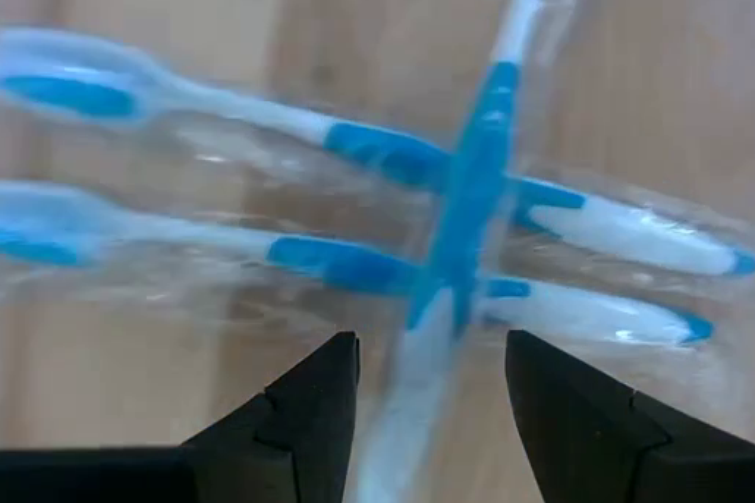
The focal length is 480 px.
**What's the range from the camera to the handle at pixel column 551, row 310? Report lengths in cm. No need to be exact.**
12 centimeters

